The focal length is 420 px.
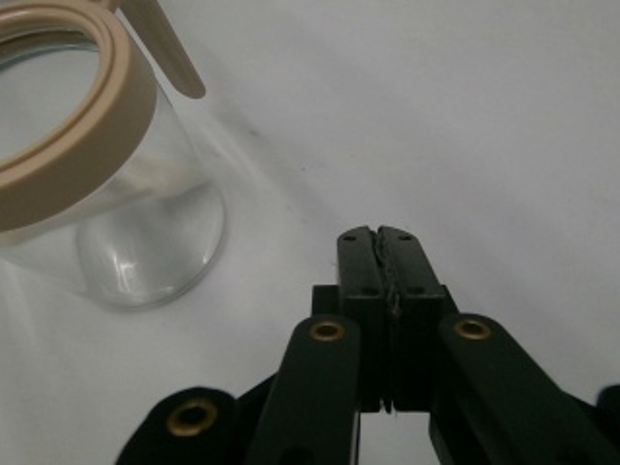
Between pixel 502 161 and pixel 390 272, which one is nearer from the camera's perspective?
pixel 390 272

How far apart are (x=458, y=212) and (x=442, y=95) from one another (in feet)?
0.235

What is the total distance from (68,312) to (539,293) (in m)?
0.204

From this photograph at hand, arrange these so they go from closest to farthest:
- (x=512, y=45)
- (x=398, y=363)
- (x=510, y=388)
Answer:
(x=510, y=388)
(x=398, y=363)
(x=512, y=45)

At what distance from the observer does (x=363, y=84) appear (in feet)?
0.763

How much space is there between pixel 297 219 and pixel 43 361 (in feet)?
0.407

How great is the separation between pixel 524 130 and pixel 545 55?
57 mm

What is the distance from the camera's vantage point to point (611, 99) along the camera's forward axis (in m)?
0.205

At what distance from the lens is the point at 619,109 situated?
0.662 ft

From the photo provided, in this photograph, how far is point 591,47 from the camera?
8.78 inches

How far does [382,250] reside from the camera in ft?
0.320

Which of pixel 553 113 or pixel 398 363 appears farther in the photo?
pixel 553 113

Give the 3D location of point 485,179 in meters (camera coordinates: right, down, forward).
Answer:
(0.083, -0.025, 0.194)

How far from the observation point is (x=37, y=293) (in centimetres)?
20.2

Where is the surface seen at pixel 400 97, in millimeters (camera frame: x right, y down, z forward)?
(49, -73, 224)

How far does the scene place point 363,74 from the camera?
23.6cm

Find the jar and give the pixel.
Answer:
(53, 165)

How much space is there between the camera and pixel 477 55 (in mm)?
231
